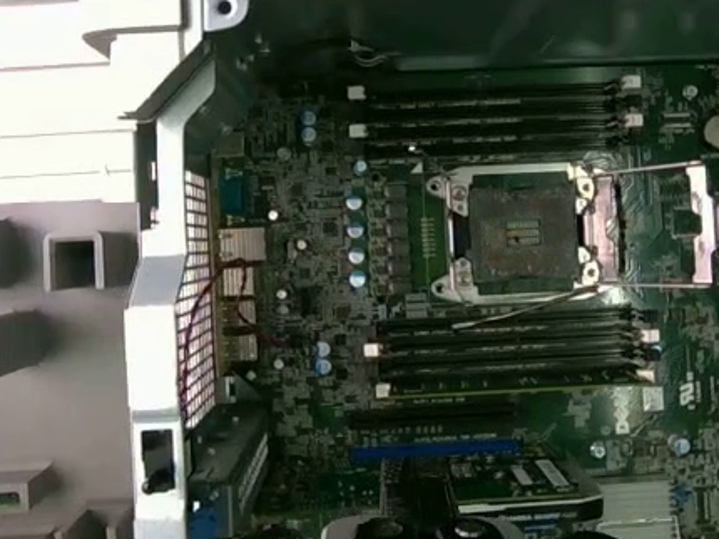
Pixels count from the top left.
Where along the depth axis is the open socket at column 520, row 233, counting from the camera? I'd say 36.0cm.
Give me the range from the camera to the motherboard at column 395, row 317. Roughly 36.3cm from the viewpoint.
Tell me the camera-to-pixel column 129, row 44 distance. Looks like 21.2cm.
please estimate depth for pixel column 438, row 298 Roughly 36.3cm from the viewpoint.
